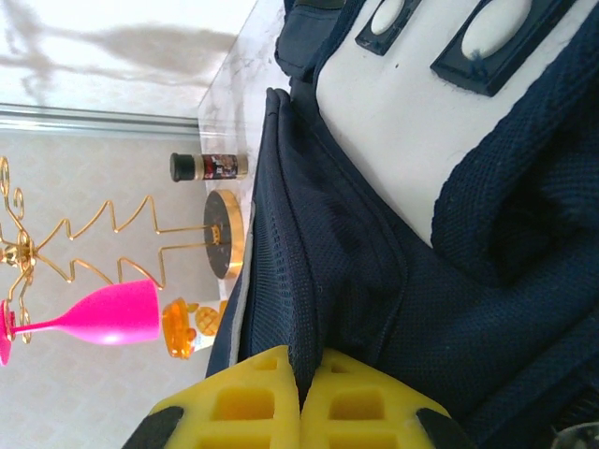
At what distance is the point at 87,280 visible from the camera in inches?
26.54

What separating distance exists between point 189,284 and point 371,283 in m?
0.723

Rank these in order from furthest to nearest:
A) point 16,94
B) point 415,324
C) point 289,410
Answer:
point 16,94
point 415,324
point 289,410

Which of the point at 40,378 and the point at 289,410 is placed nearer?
the point at 289,410

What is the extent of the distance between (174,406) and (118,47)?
1.974 feet

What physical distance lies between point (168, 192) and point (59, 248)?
0.226 metres

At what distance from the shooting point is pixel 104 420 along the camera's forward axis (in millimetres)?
645

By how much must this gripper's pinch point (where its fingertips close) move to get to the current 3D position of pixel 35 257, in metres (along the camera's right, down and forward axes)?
(-0.366, 0.006, 0.411)

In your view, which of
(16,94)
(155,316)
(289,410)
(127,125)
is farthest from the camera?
(127,125)

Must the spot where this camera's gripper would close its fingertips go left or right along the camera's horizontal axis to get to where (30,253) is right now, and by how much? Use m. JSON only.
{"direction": "left", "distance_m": 0.364}

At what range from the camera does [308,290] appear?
3.10 inches

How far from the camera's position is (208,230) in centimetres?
66.8

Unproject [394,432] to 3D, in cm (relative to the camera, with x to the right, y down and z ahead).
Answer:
(1.5, 3.2, 5.7)

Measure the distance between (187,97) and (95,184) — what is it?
0.247 meters

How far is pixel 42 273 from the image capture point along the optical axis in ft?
2.107

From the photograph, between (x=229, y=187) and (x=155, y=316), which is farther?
(x=229, y=187)

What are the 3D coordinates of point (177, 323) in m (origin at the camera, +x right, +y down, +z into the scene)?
(-0.191, 0.149, 0.574)

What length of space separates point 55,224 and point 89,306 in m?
0.292

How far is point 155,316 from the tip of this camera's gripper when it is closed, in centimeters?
44.3

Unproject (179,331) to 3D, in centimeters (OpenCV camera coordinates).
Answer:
(-18.7, 16.2, 57.2)

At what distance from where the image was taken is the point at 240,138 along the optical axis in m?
0.567

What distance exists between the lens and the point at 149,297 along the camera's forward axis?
0.492 metres

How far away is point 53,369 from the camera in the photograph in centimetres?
62.4

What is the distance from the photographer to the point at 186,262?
0.767m

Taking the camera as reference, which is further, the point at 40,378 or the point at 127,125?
the point at 127,125

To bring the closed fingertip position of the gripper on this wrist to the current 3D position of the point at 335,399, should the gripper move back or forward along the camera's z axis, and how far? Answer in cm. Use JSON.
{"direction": "back", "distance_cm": 2.4}

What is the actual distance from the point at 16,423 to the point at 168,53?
636 millimetres
